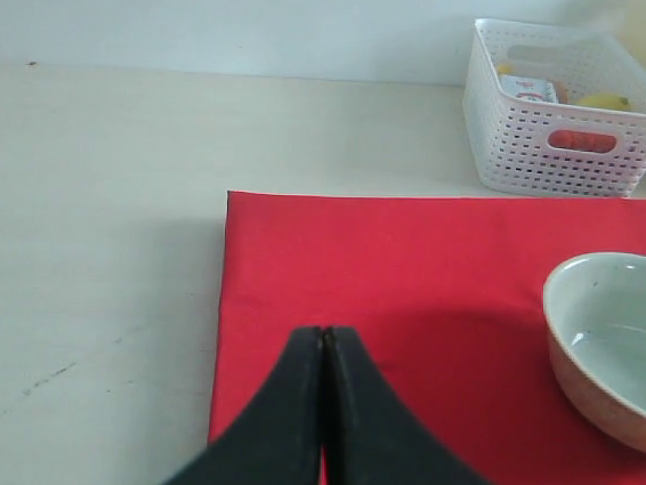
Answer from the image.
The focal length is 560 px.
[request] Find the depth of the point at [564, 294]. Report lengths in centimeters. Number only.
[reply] 33.4
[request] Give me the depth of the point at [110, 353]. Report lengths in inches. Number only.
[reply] 12.9
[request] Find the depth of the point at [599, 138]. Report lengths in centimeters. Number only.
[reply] 44.8
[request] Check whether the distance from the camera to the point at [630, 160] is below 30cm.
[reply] no
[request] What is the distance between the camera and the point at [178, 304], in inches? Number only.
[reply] 14.2
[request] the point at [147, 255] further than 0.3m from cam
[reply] yes
